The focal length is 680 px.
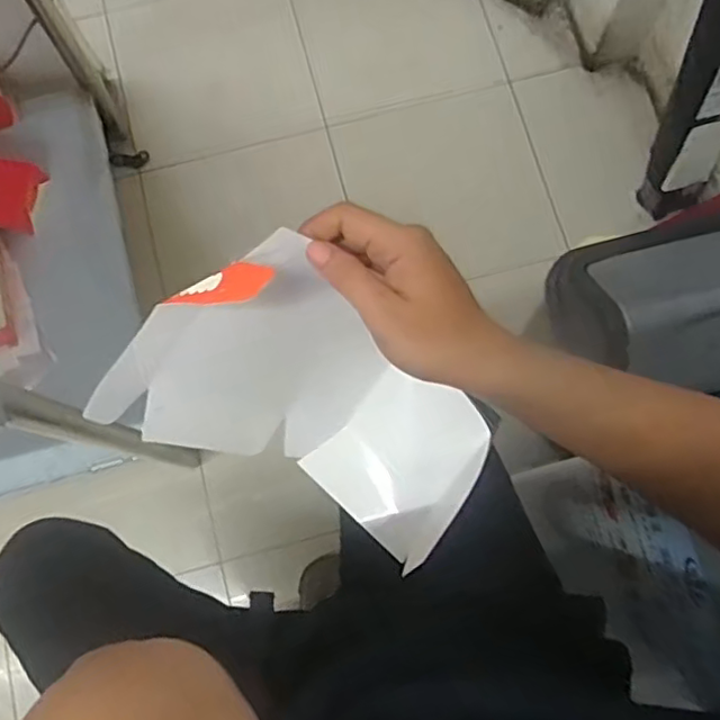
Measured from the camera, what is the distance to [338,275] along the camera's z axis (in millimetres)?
371

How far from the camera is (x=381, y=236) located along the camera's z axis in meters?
0.37

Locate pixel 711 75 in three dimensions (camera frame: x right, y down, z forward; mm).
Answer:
(577, -466, 1112)

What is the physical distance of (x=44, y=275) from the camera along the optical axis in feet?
3.90

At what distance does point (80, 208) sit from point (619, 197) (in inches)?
40.90

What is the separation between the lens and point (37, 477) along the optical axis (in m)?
1.11

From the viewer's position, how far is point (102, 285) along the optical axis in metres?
1.23

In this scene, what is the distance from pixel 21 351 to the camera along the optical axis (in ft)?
3.72

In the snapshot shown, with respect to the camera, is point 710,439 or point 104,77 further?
point 104,77

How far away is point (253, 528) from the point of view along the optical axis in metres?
1.28

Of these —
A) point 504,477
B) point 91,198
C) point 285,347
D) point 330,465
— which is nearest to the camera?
point 285,347

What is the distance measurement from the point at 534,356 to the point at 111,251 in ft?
3.40

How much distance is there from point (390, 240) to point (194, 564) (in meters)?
1.04

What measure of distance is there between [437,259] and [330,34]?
1256 mm

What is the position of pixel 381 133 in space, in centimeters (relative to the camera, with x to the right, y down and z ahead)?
(4.8, -49.2, 147.1)

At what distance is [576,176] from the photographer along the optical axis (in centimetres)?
138.4

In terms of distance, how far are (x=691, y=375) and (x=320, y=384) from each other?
0.64m

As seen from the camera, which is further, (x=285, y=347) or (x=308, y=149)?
(x=308, y=149)

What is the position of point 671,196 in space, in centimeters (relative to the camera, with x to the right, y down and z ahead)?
(60.9, -32.0, 132.6)

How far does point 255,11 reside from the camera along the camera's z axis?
1470 mm

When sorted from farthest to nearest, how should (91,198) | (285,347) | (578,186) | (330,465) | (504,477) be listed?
(578,186) > (91,198) > (504,477) > (330,465) > (285,347)

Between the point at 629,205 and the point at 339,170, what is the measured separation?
594mm
